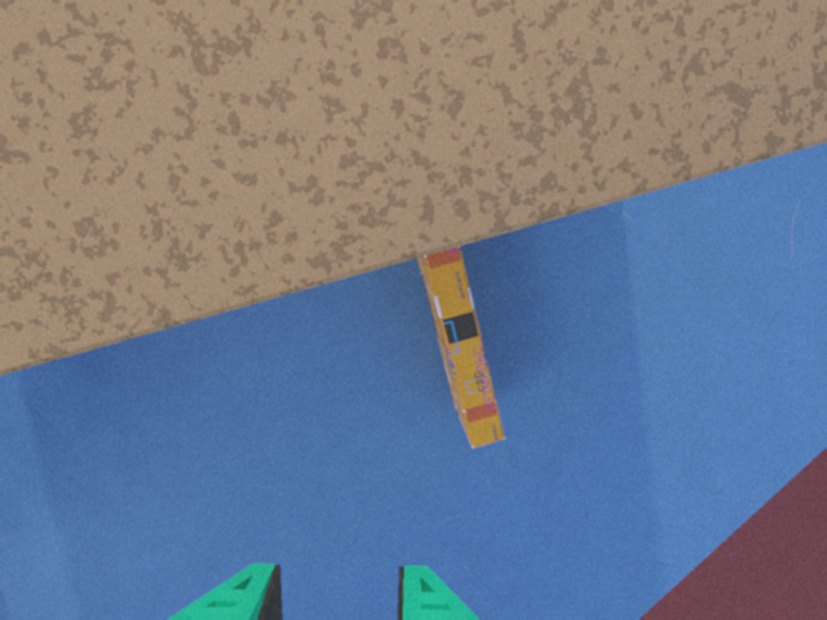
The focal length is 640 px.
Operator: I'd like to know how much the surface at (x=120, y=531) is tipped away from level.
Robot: 0 degrees
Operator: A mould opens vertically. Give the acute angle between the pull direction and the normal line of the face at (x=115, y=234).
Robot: 0 degrees
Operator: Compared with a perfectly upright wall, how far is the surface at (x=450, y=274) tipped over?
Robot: 90 degrees
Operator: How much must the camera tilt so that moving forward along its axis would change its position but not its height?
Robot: 74 degrees
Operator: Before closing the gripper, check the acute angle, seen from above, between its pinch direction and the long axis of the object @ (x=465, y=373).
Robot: 75 degrees
